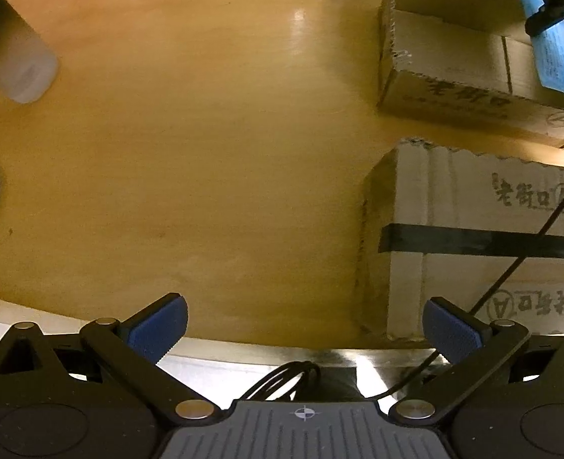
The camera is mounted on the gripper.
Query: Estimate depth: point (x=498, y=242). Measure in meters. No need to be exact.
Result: Maybe 0.22 meters.
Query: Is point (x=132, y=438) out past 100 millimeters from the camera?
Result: No.
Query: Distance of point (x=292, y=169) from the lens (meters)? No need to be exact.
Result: Its depth is about 0.32 meters.
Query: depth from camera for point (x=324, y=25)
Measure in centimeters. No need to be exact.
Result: 33 centimeters.
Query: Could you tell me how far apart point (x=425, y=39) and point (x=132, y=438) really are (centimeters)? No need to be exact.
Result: About 39 centimeters, straight-line.
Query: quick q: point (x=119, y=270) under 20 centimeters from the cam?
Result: No.
